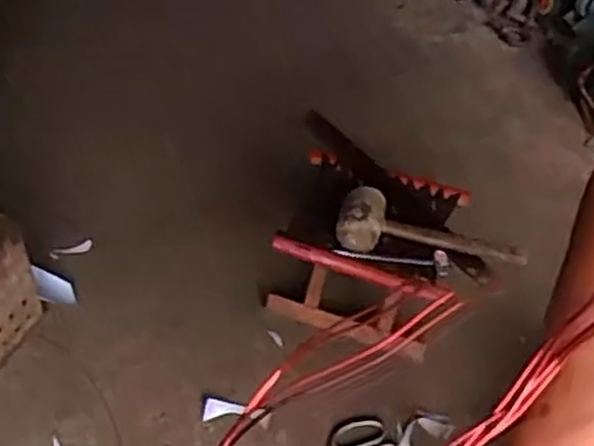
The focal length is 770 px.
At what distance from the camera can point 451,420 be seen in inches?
47.87

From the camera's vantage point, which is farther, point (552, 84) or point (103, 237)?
point (552, 84)

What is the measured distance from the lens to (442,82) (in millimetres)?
1727

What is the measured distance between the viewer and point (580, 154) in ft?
5.353

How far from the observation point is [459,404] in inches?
48.17

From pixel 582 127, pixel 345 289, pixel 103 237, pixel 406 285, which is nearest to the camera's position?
pixel 406 285

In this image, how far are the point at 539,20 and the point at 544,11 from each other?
0.025 metres

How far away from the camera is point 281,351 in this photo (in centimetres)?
126.4

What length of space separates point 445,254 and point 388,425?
27.7 cm

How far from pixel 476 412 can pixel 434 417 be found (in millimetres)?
67

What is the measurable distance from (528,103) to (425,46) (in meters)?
0.254

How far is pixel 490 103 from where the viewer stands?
5.564 feet

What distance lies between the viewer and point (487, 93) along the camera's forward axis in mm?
1705

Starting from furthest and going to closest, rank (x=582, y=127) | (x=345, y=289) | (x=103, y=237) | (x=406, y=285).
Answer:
1. (x=582, y=127)
2. (x=103, y=237)
3. (x=345, y=289)
4. (x=406, y=285)

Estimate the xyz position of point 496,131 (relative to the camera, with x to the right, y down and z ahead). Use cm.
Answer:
(42.3, -19.4, 167.6)

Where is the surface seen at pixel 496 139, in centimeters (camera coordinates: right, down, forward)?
(42.2, -17.6, 167.0)

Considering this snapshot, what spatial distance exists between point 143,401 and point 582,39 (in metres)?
1.200

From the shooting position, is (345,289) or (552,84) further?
(552,84)

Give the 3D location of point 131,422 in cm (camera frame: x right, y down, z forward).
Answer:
(-25.5, 30.9, 117.8)

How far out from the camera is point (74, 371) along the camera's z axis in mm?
1226

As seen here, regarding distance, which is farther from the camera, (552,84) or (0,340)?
(552,84)

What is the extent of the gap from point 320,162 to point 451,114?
0.499m

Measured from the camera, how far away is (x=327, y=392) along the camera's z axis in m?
1.210
